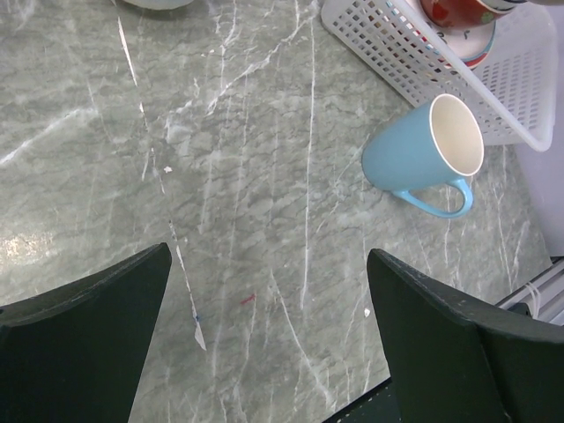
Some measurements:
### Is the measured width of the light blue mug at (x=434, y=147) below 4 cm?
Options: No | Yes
No

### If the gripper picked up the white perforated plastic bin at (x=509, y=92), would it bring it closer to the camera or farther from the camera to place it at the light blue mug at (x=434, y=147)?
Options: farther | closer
closer

